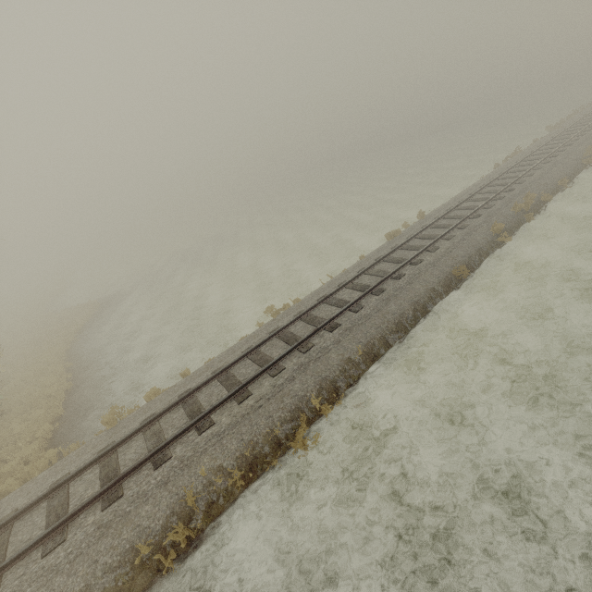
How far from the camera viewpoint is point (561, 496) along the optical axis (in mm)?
5930

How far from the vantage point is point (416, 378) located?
31.7ft

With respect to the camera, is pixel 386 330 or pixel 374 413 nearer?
pixel 374 413

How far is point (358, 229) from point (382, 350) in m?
16.9

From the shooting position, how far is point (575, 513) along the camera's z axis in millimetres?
5637

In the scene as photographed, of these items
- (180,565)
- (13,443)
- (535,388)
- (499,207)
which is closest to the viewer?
(180,565)

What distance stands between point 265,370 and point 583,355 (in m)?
9.61

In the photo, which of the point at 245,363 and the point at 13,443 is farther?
the point at 13,443

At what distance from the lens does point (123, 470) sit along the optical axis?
8664 mm

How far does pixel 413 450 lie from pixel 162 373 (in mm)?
11824

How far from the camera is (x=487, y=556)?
5.49 m

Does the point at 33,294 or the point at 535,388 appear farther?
the point at 33,294

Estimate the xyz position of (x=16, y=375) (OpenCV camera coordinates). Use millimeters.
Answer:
(-17739, 5014, 18766)

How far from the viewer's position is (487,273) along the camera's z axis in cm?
1329

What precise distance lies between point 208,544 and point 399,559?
4352 mm

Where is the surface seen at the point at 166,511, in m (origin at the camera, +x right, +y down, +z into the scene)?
(-3.18, 5.30, 7.30)

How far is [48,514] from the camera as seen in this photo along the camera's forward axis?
8078 mm

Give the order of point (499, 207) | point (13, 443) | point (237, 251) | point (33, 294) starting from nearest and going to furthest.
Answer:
1. point (13, 443)
2. point (499, 207)
3. point (237, 251)
4. point (33, 294)

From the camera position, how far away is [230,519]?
24.2ft

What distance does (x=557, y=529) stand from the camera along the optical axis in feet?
18.1

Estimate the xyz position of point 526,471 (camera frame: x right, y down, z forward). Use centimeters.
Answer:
(506, 384, 648)
